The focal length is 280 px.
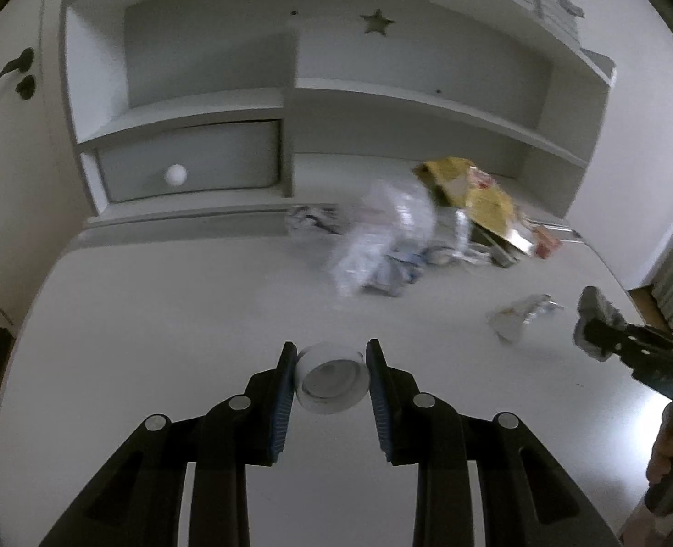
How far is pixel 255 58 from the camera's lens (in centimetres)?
29.1

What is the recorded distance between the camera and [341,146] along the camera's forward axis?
1.336ft

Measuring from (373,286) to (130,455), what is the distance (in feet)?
0.644

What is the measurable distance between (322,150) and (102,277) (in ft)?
1.142

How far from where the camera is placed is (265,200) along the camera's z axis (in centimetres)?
29.7

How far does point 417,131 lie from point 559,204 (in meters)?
0.306

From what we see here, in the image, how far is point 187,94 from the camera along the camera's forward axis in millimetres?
305

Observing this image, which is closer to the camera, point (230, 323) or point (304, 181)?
point (230, 323)

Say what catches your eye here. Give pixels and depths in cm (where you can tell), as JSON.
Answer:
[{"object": "door handle", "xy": [14, 64]}, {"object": "silvery wrapper", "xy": [520, 317], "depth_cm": 20.8}, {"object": "small white round cup", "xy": [332, 386], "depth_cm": 10.9}, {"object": "white desk", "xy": [167, 303], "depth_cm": 19.3}]

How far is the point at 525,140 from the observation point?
0.951 feet

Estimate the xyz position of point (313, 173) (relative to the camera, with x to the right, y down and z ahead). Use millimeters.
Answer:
(-30, -134, 359)

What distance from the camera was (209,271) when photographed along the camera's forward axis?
0.222 meters

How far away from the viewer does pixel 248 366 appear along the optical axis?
168mm

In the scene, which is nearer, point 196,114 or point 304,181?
point 196,114

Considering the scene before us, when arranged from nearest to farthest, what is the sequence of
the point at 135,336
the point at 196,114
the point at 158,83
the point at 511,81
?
the point at 135,336 < the point at 196,114 < the point at 158,83 < the point at 511,81

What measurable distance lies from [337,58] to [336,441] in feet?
1.422

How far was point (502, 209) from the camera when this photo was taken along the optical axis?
0.251 m

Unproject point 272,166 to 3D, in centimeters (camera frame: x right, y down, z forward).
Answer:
(-7.0, -12.0, 29.2)
